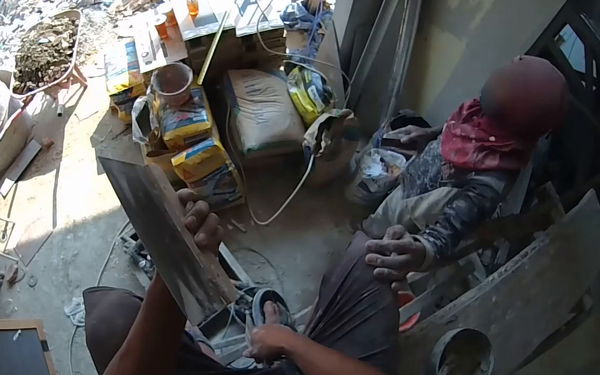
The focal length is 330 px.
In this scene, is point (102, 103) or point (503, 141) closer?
point (503, 141)

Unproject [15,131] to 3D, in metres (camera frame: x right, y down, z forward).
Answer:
(-2.196, -0.499, 1.820)

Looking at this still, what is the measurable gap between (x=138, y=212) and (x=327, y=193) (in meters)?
1.66

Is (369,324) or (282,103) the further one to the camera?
(282,103)

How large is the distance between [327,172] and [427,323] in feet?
4.12

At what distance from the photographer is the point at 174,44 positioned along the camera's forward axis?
69.90 inches

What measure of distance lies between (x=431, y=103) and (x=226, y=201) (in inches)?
51.77

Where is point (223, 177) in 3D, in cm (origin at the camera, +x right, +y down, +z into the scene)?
(-42.3, -5.7, 179.2)

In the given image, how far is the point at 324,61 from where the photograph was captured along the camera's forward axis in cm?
212.3

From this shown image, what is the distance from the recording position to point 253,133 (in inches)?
68.38

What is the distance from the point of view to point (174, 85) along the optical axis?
5.665 feet

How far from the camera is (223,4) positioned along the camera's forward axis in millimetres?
1782

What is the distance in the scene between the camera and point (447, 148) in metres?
0.96

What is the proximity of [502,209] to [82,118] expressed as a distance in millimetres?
3472

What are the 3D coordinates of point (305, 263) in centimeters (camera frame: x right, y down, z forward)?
(4.1, 44.8, 191.1)

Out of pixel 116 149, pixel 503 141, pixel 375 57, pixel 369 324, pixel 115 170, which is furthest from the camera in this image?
pixel 116 149

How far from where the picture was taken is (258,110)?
1833 mm

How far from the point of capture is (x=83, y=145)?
2.05 m

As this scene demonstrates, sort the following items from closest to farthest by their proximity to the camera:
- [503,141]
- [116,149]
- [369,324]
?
1. [369,324]
2. [503,141]
3. [116,149]

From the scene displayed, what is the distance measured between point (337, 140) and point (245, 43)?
802 millimetres

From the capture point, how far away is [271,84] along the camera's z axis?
187.7 cm

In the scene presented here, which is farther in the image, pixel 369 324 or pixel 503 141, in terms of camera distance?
pixel 503 141

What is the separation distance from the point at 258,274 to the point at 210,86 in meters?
1.21
